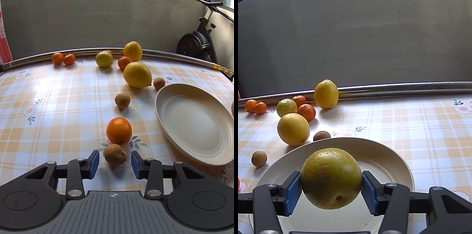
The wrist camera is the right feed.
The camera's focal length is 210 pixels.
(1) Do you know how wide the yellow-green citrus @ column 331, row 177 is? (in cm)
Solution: 3.7 cm, roughly.
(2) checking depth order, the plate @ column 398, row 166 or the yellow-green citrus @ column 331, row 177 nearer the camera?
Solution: The yellow-green citrus is nearer the lens.
